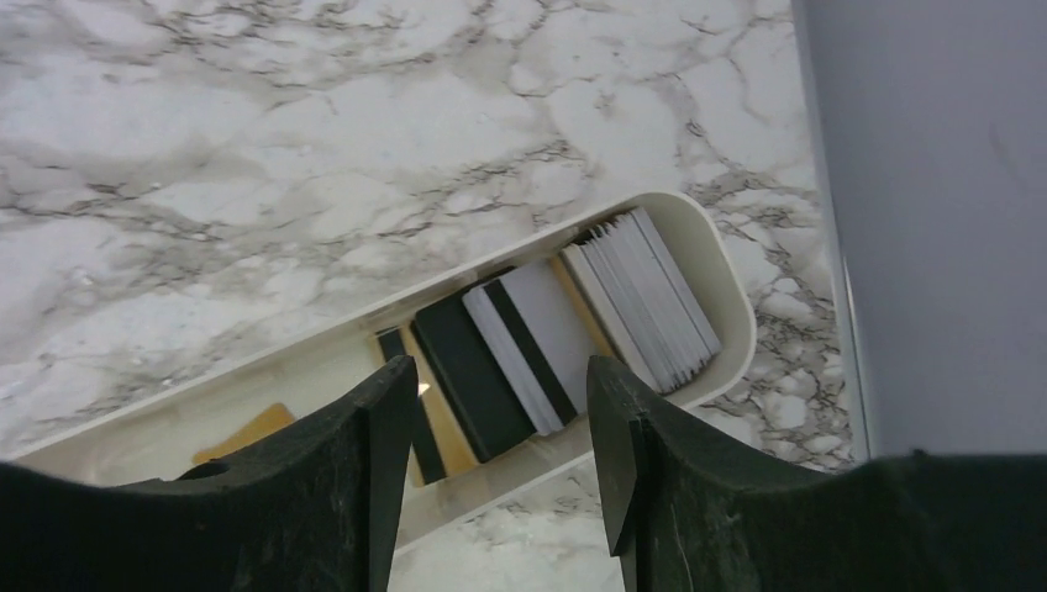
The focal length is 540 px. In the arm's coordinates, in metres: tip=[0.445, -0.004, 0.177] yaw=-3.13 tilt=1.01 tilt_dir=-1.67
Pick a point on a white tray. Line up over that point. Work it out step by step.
White tray: at (729, 291)
Spot straight below the gripper: (470, 367)
Error right in the image ≈ 0.122 m
Error up in the image ≈ 0.035 m
Image right, in the arm's axes = (cos(yaw), sin(yaw)) = (cos(-3.13), sin(-3.13)) = (-1.000, -0.012)
Image up, in the arm's axes = (-sin(yaw), cos(yaw)) = (0.012, -1.000)
Move = error right × image right + error up × image up = 0.122 × (-1.000, -0.012) + 0.035 × (0.012, -1.000) = (-0.122, -0.036) m
Target = tip + move = (0.445, -0.004) + (-0.122, -0.036) = (0.323, -0.040) m
Length of the move = √((-0.122)² + (-0.036)²) = 0.127 m
Lined up to begin with (within 0.02 m)? 0.127 ≥ 0.02, so no
